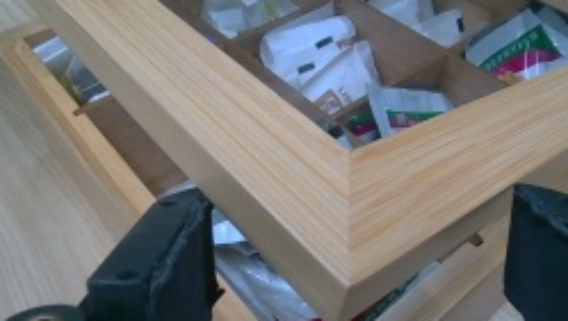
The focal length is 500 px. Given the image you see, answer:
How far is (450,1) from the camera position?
11.13 inches

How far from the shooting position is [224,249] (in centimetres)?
16.7

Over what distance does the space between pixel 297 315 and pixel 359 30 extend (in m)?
0.154

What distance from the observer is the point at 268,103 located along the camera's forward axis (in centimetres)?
11.5

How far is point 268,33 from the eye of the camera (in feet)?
0.779

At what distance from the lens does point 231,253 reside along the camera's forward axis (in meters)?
0.166

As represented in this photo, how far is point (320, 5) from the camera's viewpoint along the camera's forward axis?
249mm

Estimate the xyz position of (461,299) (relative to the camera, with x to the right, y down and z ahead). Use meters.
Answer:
(0.051, 0.040, 0.138)

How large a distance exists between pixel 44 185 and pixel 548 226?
0.860ft

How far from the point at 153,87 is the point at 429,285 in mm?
93

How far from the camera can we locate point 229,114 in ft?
0.353

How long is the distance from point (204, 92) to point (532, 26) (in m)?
0.193

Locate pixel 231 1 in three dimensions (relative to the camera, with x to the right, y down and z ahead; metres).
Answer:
(-0.028, -0.087, 0.278)

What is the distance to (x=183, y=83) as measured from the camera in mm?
116

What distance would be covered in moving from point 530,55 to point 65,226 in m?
0.245

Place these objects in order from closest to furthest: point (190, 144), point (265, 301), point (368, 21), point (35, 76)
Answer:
point (190, 144) → point (265, 301) → point (35, 76) → point (368, 21)

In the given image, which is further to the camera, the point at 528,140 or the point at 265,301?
the point at 265,301

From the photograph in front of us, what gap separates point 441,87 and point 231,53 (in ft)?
0.314

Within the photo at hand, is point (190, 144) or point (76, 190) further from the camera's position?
point (76, 190)

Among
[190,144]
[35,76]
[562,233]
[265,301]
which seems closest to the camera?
[562,233]

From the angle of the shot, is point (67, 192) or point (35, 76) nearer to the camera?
point (35, 76)

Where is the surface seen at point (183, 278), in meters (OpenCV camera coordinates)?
(-0.015, 0.018, 0.076)

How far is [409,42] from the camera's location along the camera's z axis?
232 mm
